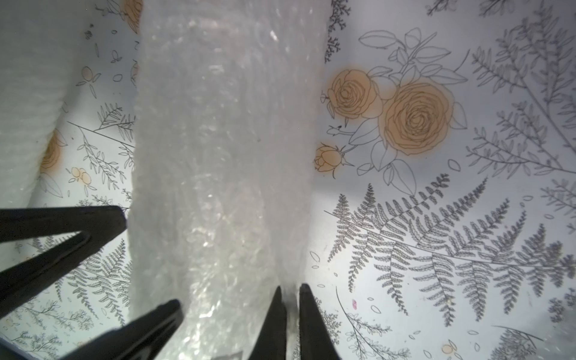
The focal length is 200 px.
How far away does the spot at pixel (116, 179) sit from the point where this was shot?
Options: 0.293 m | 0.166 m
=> 0.166 m
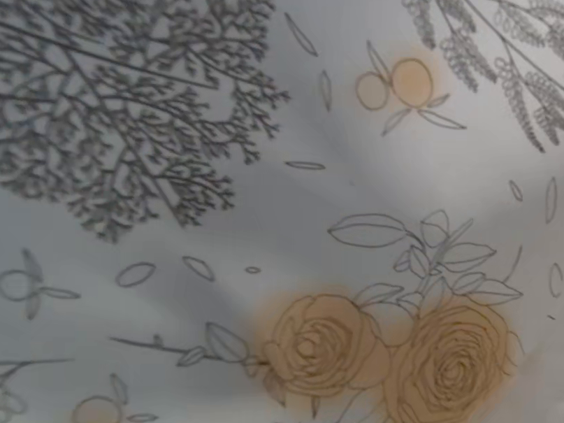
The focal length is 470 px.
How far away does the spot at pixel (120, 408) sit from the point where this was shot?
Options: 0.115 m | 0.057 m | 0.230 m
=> 0.115 m
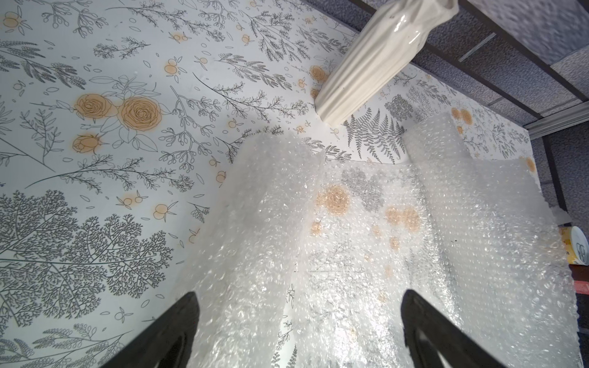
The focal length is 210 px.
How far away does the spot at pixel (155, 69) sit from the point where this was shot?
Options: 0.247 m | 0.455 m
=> 0.247 m
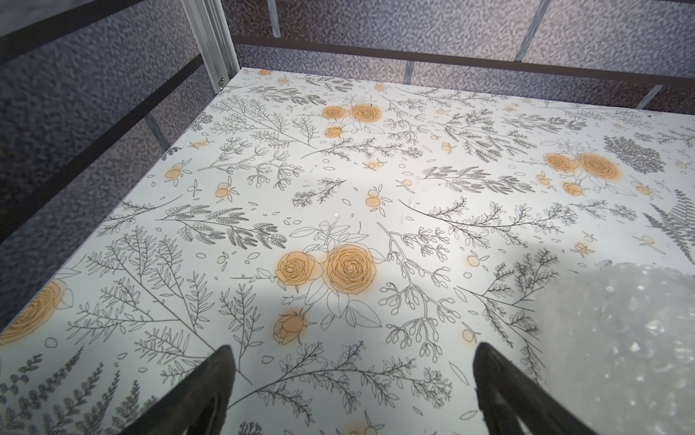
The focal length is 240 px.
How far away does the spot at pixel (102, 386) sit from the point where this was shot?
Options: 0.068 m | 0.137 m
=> 0.137 m
